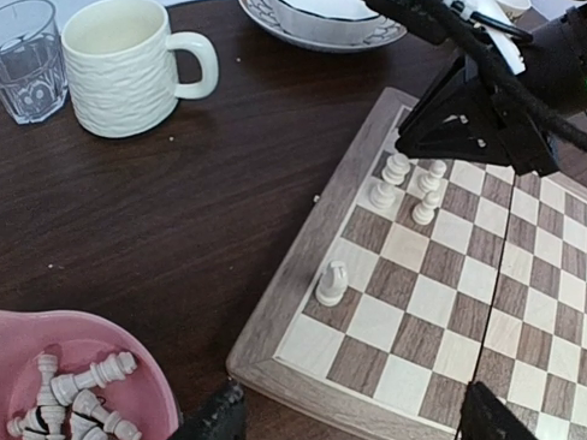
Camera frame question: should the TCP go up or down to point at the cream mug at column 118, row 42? up
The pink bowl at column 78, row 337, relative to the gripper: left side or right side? left
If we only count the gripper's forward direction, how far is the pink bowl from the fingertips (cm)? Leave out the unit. 8
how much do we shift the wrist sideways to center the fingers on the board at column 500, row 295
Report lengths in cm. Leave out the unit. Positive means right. +11
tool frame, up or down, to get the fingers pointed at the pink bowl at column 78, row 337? down
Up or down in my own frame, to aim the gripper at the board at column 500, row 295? down
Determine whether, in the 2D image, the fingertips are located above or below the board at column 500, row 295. below
